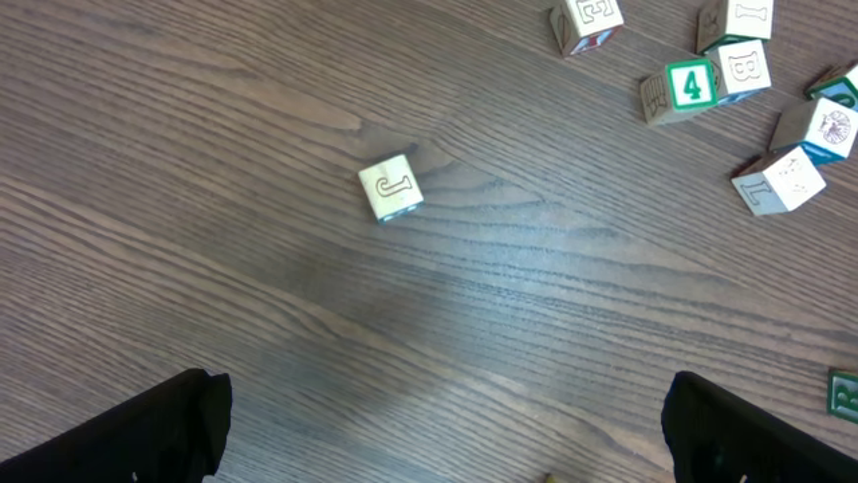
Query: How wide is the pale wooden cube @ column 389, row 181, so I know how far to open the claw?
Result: Approx. 2.9cm.
